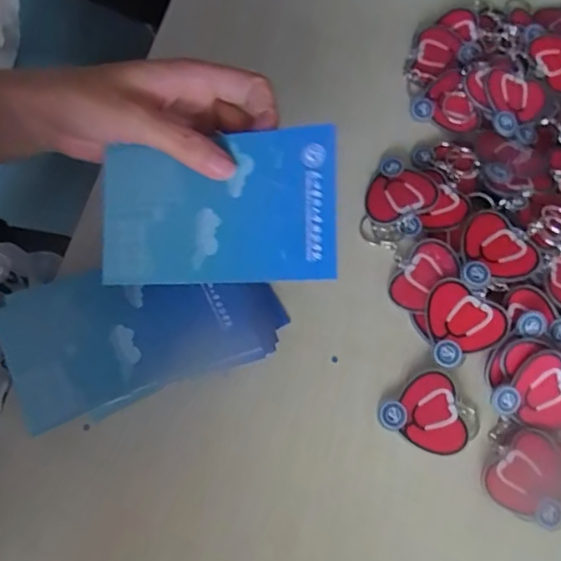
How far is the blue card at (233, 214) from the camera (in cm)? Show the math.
Opposite edges: (104, 208), (335, 202)
Physical size ≈ 12.5 cm
Size in pixels = √((335 − 104)² + (208 − 202)²) = 231 px
Focal length ≈ 550 px
Distance = focal length × physical size ÷ size in pixels = 550 × 12.5 ÷ 231 = 29.8 cm
